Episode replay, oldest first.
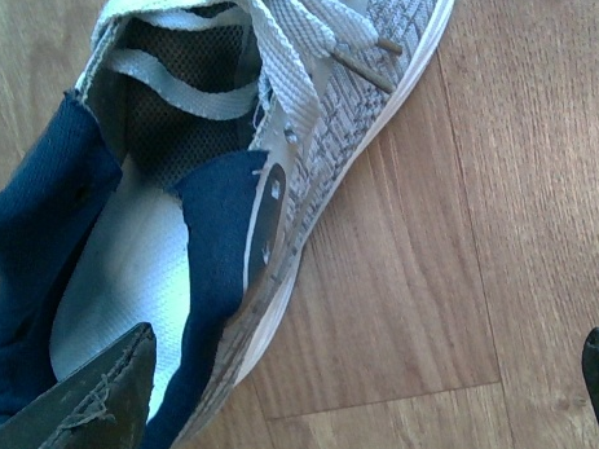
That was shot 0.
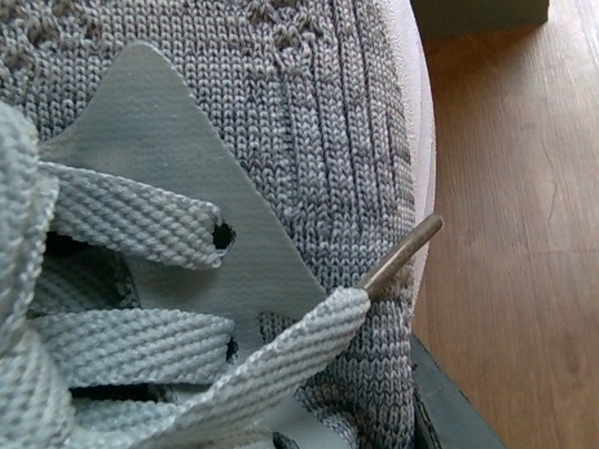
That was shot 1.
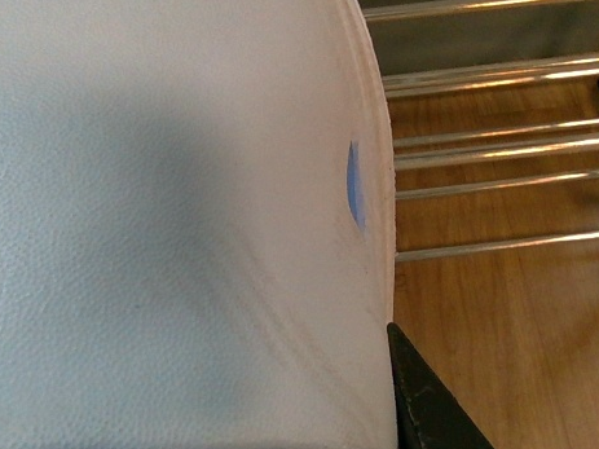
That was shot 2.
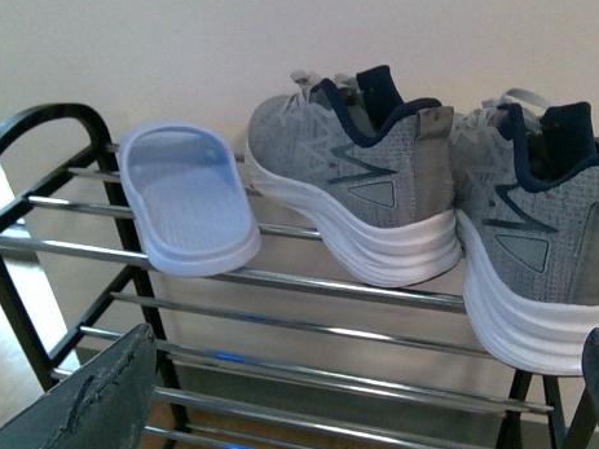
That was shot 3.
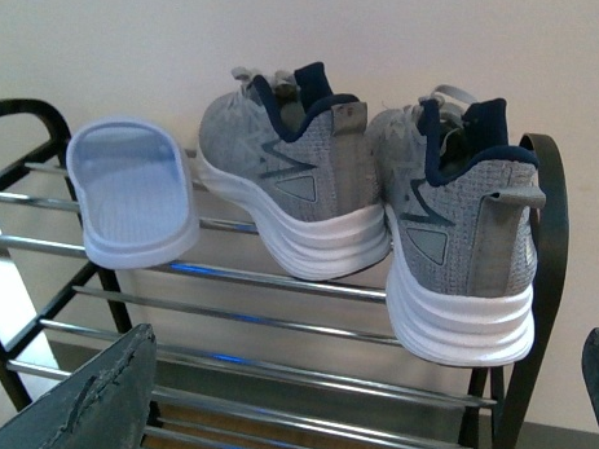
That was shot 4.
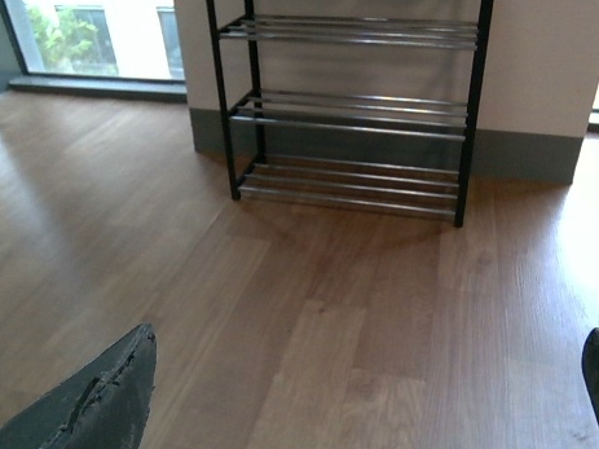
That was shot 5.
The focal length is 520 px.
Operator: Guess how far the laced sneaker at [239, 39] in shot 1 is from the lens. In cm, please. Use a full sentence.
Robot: The z-distance from the camera to the laced sneaker at [239, 39] in shot 1 is 9.0 cm.
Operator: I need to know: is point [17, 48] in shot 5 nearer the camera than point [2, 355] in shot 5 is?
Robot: no
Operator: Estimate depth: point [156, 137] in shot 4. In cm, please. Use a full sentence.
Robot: The range from the camera to point [156, 137] in shot 4 is 48.1 cm.
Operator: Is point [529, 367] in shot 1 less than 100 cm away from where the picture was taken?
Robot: yes
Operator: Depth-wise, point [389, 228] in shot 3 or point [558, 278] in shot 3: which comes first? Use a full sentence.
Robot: Weighing point [389, 228] in shot 3 against point [558, 278] in shot 3 for camera distance, the nearer is point [558, 278] in shot 3.
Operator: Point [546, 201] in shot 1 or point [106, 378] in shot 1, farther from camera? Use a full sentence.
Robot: Out of point [546, 201] in shot 1 and point [106, 378] in shot 1, the one further from the camera is point [546, 201] in shot 1.
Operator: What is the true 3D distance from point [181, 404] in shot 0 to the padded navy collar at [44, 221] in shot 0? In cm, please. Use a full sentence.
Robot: Point [181, 404] in shot 0 and the padded navy collar at [44, 221] in shot 0 are 5.2 cm apart.
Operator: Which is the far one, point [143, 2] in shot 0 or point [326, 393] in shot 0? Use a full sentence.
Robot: Of point [143, 2] in shot 0 and point [326, 393] in shot 0, the more remote from the camera is point [326, 393] in shot 0.
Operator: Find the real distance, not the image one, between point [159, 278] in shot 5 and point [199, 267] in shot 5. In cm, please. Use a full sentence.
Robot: distance from point [159, 278] in shot 5 to point [199, 267] in shot 5 is roughly 7.7 cm
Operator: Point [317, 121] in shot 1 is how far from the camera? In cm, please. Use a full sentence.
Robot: Seen from the camera, point [317, 121] in shot 1 lies at a depth of 8.5 cm.
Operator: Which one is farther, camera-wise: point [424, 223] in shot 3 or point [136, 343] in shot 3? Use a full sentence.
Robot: As for point [424, 223] in shot 3 and point [136, 343] in shot 3, the farther away is point [424, 223] in shot 3.
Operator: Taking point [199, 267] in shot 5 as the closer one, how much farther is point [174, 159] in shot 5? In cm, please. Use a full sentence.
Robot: How much farther point [174, 159] in shot 5 is than point [199, 267] in shot 5 from the camera: 40.0 cm.
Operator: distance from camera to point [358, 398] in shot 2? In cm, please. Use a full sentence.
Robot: Judging by eye, point [358, 398] in shot 2 is 7.2 cm from the camera.
